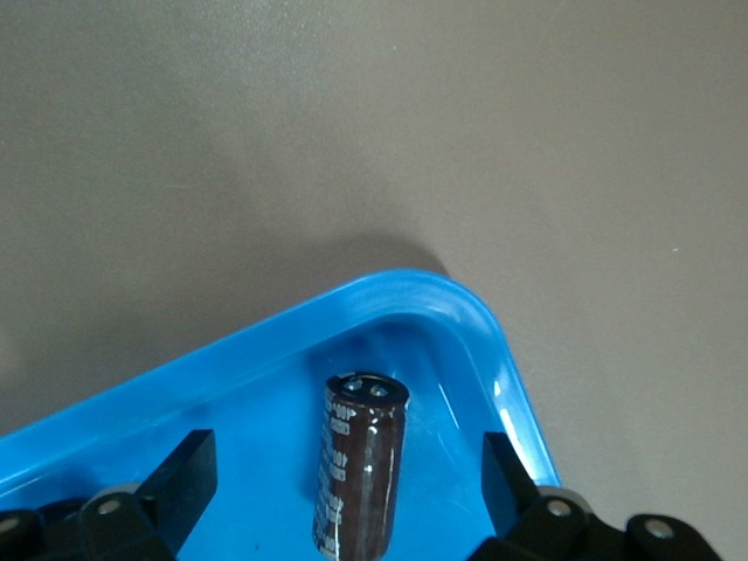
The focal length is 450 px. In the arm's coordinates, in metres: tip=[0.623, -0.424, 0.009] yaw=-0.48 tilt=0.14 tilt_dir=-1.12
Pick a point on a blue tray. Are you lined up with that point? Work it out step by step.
Blue tray: pixel (59, 455)
Where the gripper would land: (349, 456)
Error right in the picture ≈ -0.088 m
Error up in the picture ≈ 0.017 m
Picture right, in the arm's axes = (cos(yaw), sin(yaw)) = (cos(-0.48), sin(-0.48)) = (0.887, -0.462)
Picture up, in the arm's axes = (-sin(yaw), cos(yaw)) = (0.462, 0.887)
Move = error right * picture right + error up * picture up = -0.088 * (0.887, -0.462) + 0.017 * (0.462, 0.887) = (-0.070, 0.056) m
Goal = tip + move = (0.623, -0.424) + (-0.070, 0.056) = (0.553, -0.368) m
Distance to move = sqrt((-0.070)^2 + 0.056^2) = 0.090 m
Lined up (within 0.02 m)? 0.090 >= 0.02, so no
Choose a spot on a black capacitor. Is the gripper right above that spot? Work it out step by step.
Black capacitor: pixel (365, 403)
Where the gripper would land: (349, 456)
Error right in the picture ≈ 0.004 m
Error up in the picture ≈ 0.028 m
Picture right, in the arm's axes = (cos(yaw), sin(yaw)) = (cos(-0.48), sin(-0.48)) = (0.887, -0.462)
Picture up, in the arm's axes = (-sin(yaw), cos(yaw)) = (0.462, 0.887)
Move = error right * picture right + error up * picture up = 0.004 * (0.887, -0.462) + 0.028 * (0.462, 0.887) = (0.016, 0.023) m
Goal = tip + move = (0.623, -0.424) + (0.016, 0.023) = (0.639, -0.401) m
Distance to move = sqrt(0.016^2 + 0.023^2) = 0.028 m
Lined up (within 0.02 m)? 0.028 >= 0.02, so no
